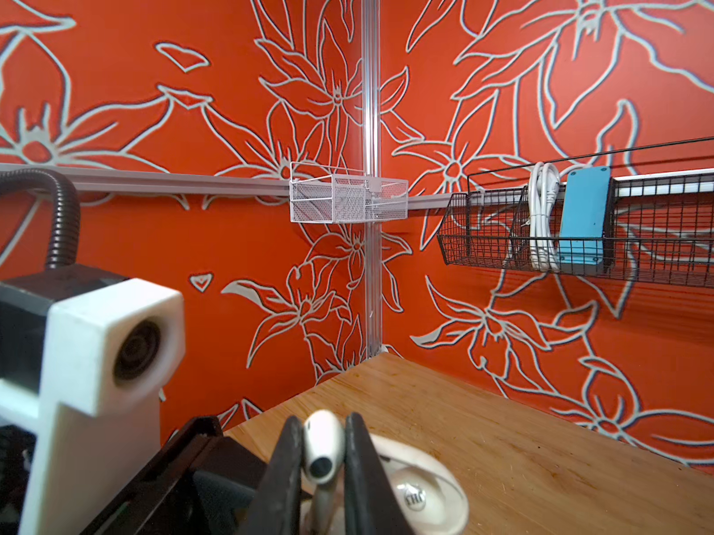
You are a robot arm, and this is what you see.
For this image, determine the depth of pixel (x=360, y=477).
Answer:
0.068 meters
Compared with pixel (x=47, y=76), is pixel (x=580, y=302) closer to the camera?
Answer:
no
how far is it pixel (x=279, y=72) to pixel (x=47, y=76)
Answer:
0.396 meters
